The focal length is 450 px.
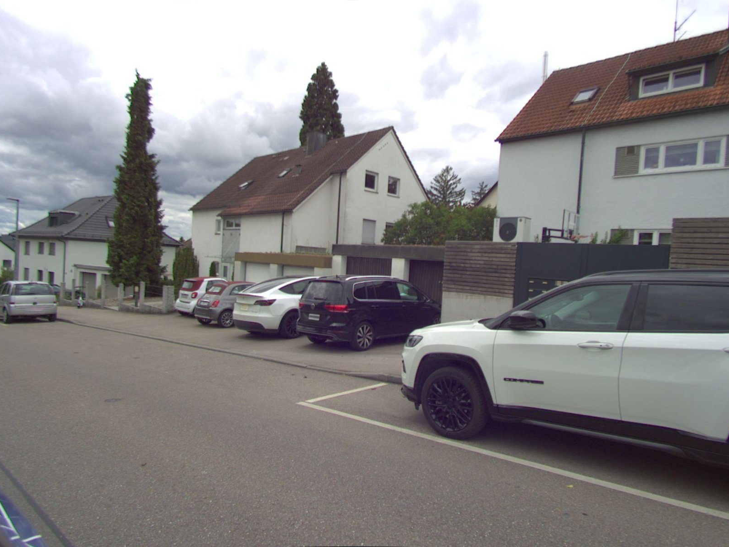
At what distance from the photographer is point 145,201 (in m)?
25.8

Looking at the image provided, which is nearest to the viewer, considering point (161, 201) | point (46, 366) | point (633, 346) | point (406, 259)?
point (633, 346)

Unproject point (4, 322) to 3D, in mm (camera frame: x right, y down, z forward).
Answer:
(-13594, 1788, 16910)

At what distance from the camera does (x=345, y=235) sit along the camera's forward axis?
24.1 meters

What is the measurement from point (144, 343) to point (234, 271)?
13.2 m

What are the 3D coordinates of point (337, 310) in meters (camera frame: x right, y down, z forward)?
(-0.59, 0.77, 9.72)

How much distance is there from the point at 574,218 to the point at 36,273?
166 feet

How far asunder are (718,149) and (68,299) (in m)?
34.3

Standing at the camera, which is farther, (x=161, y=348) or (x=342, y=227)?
(x=342, y=227)

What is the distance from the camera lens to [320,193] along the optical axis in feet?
80.1

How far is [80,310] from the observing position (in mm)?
23273

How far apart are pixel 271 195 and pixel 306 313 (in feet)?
56.8

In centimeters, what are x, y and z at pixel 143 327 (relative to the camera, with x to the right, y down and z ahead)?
(-756, 178, 1540)

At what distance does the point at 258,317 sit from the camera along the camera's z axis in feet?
38.0

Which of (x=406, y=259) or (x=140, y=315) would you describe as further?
(x=140, y=315)

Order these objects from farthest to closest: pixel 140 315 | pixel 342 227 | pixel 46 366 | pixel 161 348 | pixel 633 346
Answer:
pixel 342 227 > pixel 140 315 > pixel 161 348 > pixel 46 366 > pixel 633 346

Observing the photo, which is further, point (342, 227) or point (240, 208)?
point (240, 208)

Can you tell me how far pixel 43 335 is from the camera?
13098 mm

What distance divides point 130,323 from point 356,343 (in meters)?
10.9

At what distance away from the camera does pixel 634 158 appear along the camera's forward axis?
15473 millimetres

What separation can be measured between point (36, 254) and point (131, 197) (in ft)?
96.5

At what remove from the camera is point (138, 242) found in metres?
25.4

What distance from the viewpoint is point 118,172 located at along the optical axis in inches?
1013
